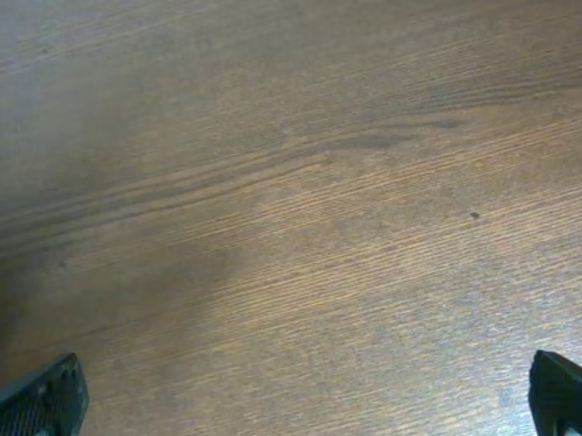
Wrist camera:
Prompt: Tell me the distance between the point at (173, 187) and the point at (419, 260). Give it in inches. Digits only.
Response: 7.0

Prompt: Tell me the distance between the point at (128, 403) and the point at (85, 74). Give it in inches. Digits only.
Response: 10.4

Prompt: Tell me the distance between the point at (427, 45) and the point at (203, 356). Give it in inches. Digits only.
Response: 11.1

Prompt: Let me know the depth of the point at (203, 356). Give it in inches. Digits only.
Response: 10.7

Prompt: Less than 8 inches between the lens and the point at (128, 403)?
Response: Nope

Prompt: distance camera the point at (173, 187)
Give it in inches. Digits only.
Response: 12.6

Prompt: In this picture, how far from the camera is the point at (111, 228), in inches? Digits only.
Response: 12.3

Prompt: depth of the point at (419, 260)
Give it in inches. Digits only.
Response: 11.0

